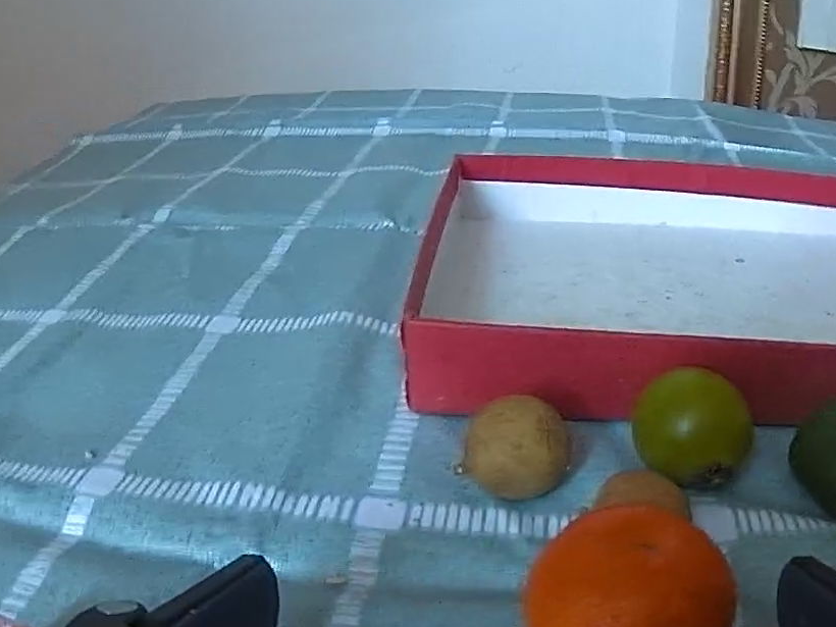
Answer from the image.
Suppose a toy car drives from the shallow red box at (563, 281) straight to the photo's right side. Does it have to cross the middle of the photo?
no

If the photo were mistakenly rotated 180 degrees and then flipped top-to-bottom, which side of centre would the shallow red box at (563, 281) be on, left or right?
left

